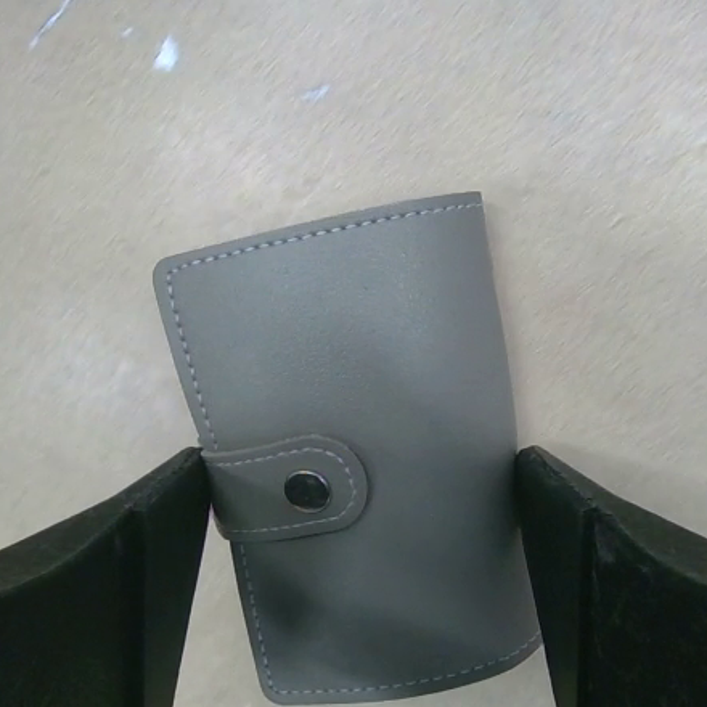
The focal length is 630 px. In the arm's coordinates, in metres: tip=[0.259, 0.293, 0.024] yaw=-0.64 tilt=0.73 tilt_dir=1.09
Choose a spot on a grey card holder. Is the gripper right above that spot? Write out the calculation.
Grey card holder: at (338, 344)
Going straight down, the gripper lands at: (364, 461)
Offset right in the picture: about -0.003 m
Offset up in the picture: about 0.029 m
Picture right, in the arm's axes = (cos(yaw), sin(yaw)) = (cos(-0.64), sin(-0.64)) = (0.802, -0.597)
Picture up, in the arm's axes = (-sin(yaw), cos(yaw)) = (0.597, 0.802)
Move = offset right * picture right + offset up * picture up = -0.003 * (0.802, -0.597) + 0.029 * (0.597, 0.802) = (0.015, 0.025) m
Target = tip + move = (0.259, 0.293) + (0.015, 0.025) = (0.274, 0.318) m
Distance to move = sqrt(0.015^2 + 0.025^2) = 0.029 m
Lined up (within 0.02 m)? 0.029 >= 0.02, so no
